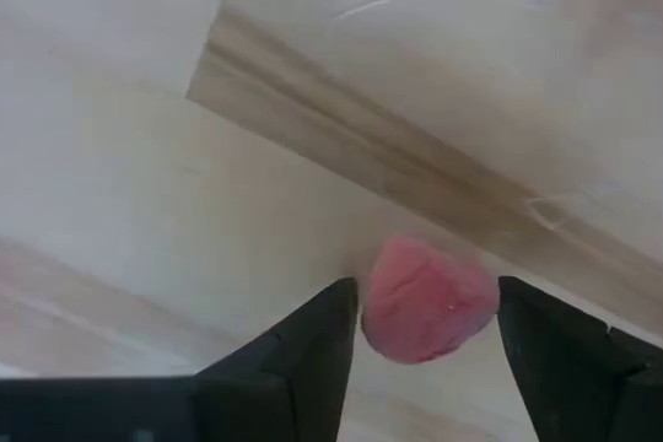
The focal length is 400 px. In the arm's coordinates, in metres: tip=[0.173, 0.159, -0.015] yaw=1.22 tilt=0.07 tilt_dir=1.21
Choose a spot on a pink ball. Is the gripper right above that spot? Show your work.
Pink ball: pixel (431, 302)
Where the gripper would land: (426, 290)
Error right in the image ≈ -0.001 m
Error up in the image ≈ 0.005 m (measured parallel to the ground, though from here the point appears below the landing spot)
Image right, in the arm's axes = (cos(yaw), sin(yaw)) = (cos(1.22), sin(1.22)) = (0.344, 0.939)
Image up, in the arm's axes = (-sin(yaw), cos(yaw)) = (-0.939, 0.344)
Move = error right × image right + error up × image up = -0.001 × (0.344, 0.939) + 0.005 × (-0.939, 0.344) = (-0.005, 0.001) m
Goal = tip + move = (0.173, 0.159) + (-0.005, 0.001) = (0.168, 0.160) m
Distance to move = √((-0.005)² + 0.001²) = 0.005 m
Lined up (within 0.02 m)? 0.005 < 0.02, so yes
